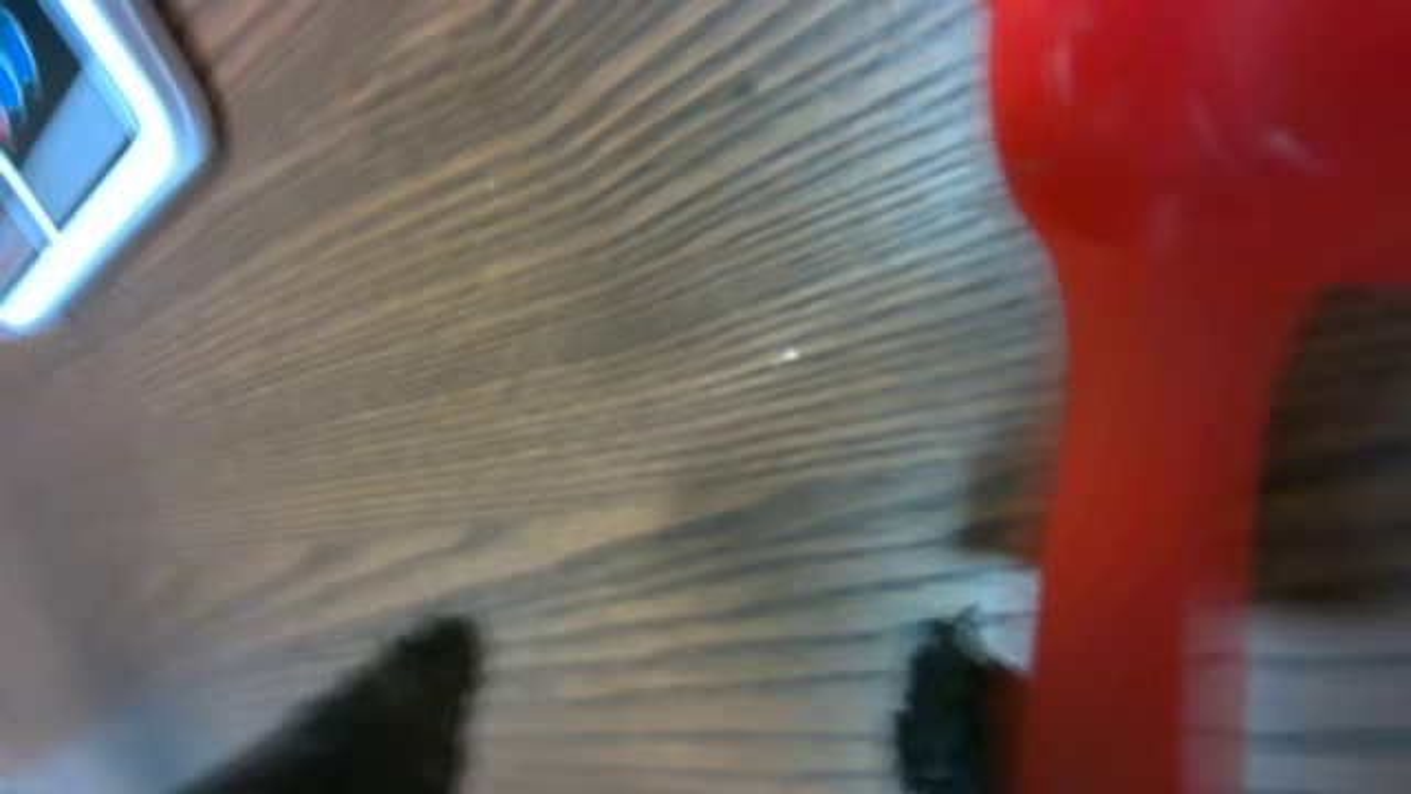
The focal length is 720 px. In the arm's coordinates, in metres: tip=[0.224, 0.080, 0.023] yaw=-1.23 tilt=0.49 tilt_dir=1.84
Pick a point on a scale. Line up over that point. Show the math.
Scale: at (104, 120)
Going straight down, the gripper lands at: (795, 528)
Error right in the picture ≈ -0.162 m
Error up in the picture ≈ 0.065 m
Picture right, in the arm's axes = (cos(yaw), sin(yaw)) = (cos(-1.23), sin(-1.23)) = (0.334, -0.942)
Picture up, in the arm's axes = (-sin(yaw), cos(yaw)) = (0.942, 0.334)
Move = error right * picture right + error up * picture up = -0.162 * (0.334, -0.942) + 0.065 * (0.942, 0.334) = (0.007, 0.174) m
Goal = tip + move = (0.224, 0.080) + (0.007, 0.174) = (0.231, 0.254) m
Length of the move = sqrt(0.007^2 + 0.174^2) = 0.174 m
Lined up to begin with (within 0.02 m)? 0.174 >= 0.02, so no
